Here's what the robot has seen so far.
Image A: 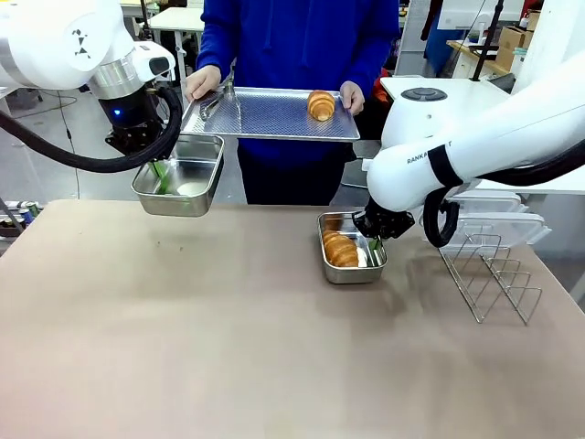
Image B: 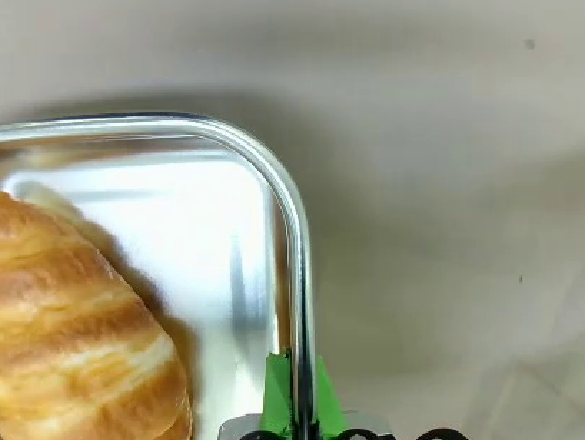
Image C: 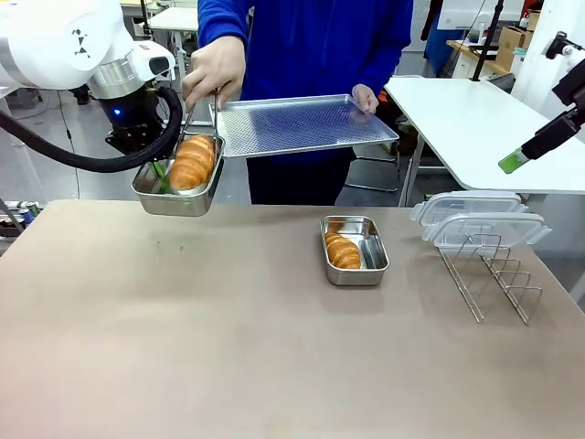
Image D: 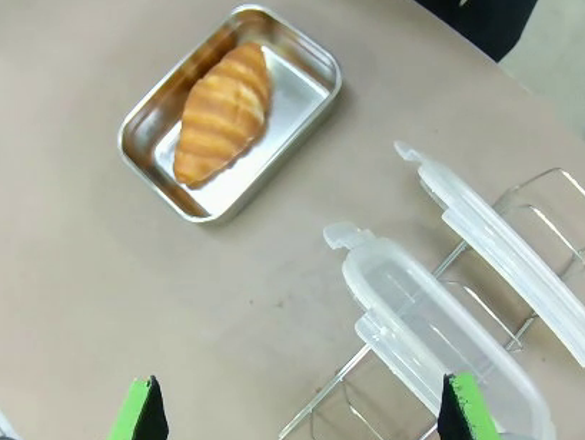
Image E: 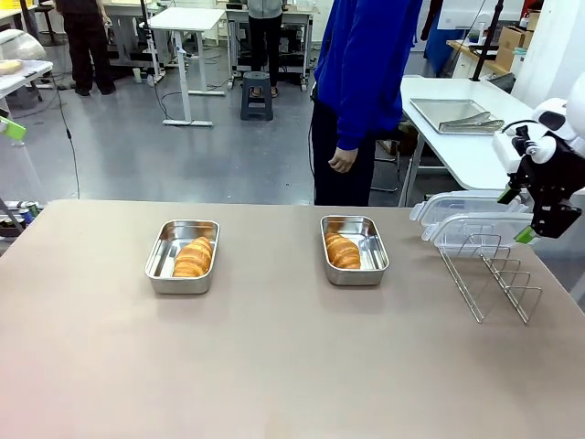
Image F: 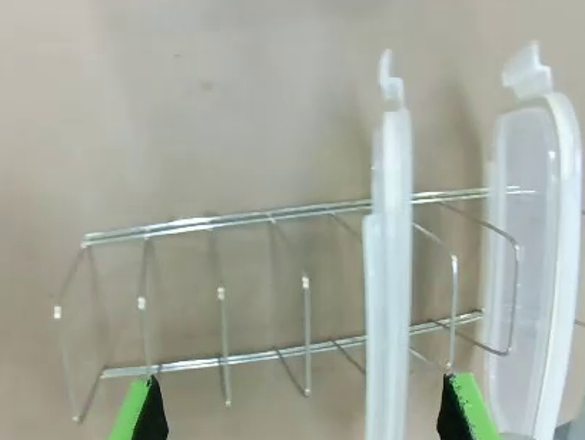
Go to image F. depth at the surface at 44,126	11 inches
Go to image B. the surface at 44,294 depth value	5 inches
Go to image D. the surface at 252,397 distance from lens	17 inches
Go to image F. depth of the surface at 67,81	11 inches
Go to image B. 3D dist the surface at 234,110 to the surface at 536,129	4 inches
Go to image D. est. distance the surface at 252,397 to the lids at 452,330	7 inches
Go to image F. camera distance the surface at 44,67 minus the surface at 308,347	-2 inches
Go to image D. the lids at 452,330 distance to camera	17 inches
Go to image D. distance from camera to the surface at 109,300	18 inches
